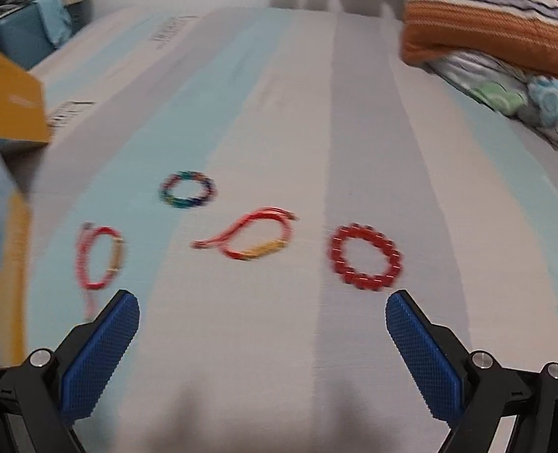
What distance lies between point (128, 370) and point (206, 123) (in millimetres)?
370

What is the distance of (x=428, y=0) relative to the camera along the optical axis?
1.754 feet

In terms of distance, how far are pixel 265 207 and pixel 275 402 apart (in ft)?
0.659

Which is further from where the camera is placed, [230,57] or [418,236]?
[230,57]

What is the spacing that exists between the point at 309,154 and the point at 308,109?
0.444 ft

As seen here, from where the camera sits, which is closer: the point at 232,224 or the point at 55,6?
the point at 232,224

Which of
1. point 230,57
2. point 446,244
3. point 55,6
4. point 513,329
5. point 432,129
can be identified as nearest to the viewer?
point 513,329

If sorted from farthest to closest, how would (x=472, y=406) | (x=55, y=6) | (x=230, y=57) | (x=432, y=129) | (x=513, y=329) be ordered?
(x=55, y=6)
(x=230, y=57)
(x=432, y=129)
(x=513, y=329)
(x=472, y=406)

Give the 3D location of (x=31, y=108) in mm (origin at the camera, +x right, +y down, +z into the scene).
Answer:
(-390, -181, 339)

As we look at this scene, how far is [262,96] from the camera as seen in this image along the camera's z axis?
518 millimetres

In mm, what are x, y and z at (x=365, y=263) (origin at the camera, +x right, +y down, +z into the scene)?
(85, 36, 290)

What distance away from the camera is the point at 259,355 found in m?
0.230

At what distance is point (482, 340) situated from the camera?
23.3cm

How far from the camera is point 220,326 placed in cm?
24.4

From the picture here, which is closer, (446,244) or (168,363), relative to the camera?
(168,363)

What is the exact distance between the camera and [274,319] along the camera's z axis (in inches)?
9.86

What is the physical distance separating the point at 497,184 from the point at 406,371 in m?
0.336

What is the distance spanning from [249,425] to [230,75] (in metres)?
0.605

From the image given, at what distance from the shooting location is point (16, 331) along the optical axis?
0.200 metres

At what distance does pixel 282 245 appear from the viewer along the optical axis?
29.8 cm

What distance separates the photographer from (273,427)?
0.194 meters

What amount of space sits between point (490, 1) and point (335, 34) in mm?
470

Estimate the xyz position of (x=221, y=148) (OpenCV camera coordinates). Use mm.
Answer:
(-78, -106, 404)
